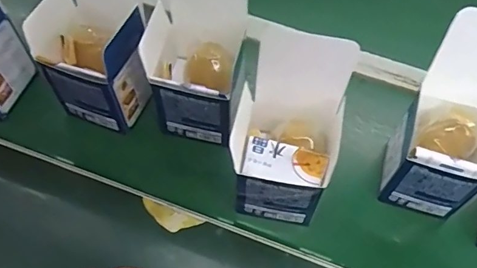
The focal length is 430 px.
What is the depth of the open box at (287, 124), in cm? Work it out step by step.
Edges: (311, 33), (270, 219)
Physical size ≈ 17.8 cm
Size in pixels = sqrt((311 - 270)^2 + (219 - 33)^2) = 190 px
Depth = focal length * physical size / size in pixels = 430 * 17.8 / 190 = 40.3 cm
